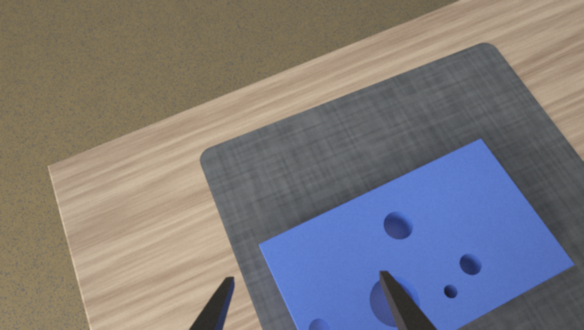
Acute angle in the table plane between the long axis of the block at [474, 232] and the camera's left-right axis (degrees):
26
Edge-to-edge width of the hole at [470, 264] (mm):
17
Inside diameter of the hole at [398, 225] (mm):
24
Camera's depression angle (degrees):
66
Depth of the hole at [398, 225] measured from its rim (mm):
21
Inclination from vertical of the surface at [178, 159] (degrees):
90
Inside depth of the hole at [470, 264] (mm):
20
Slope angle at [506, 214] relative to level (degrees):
0
